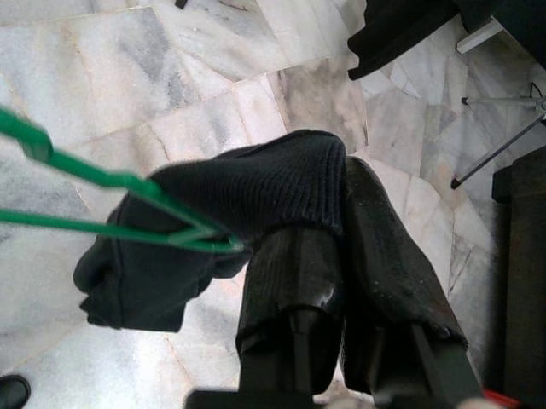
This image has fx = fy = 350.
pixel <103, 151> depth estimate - 74.8cm
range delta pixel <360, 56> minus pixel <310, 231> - 99.9cm
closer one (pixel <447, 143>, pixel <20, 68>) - pixel <20, 68>
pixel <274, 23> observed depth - 103.4cm
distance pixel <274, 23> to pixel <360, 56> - 28.0cm
